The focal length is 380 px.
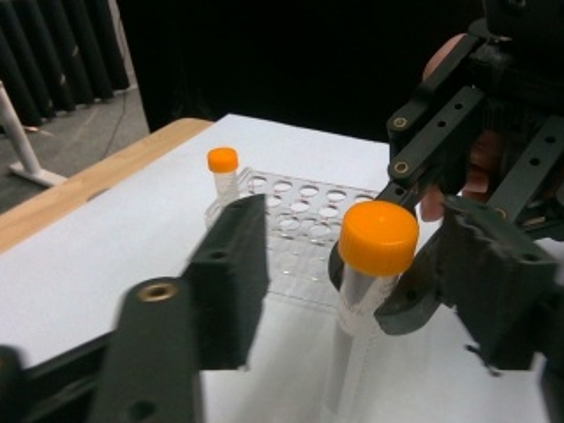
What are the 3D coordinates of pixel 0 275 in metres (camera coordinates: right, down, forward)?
(-0.246, 0.057, 0.360)

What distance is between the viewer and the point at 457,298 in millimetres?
86

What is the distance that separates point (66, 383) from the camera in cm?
6.4

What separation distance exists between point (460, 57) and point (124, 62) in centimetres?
271.6

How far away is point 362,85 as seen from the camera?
3.487 ft

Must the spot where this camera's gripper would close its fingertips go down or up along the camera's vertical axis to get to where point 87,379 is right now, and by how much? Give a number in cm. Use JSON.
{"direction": "down", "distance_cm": 2.0}

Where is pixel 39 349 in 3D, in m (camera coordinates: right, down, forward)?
(-0.175, 0.101, 0.294)

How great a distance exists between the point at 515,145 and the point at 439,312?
0.183 metres

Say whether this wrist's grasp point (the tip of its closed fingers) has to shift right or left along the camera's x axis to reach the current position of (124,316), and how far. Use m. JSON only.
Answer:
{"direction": "left", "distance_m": 0.046}

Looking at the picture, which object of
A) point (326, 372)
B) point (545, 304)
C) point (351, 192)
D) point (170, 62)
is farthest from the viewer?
point (170, 62)

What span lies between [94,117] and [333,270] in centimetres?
244.2

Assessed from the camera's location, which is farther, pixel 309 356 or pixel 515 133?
pixel 309 356

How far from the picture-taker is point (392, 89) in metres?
1.014

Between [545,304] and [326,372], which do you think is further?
[326,372]

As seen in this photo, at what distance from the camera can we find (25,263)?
371 millimetres

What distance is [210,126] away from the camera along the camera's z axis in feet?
1.999

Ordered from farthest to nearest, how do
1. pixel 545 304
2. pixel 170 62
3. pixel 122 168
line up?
pixel 170 62 > pixel 122 168 > pixel 545 304

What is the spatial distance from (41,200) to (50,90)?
2012 millimetres

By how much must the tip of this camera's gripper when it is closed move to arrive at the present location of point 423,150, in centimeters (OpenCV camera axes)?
(3.2, -3.0, 2.6)

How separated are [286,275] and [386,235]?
21.7 centimetres

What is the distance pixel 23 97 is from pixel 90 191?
1.906 meters

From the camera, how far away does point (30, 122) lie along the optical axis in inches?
82.87

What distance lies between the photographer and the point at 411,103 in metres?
0.151

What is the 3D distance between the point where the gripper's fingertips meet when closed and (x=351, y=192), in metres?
0.213

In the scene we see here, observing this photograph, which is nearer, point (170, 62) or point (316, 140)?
point (316, 140)

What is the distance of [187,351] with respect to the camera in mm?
57

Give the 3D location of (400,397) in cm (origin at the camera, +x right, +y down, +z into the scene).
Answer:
(7.9, 12.4, 24.7)
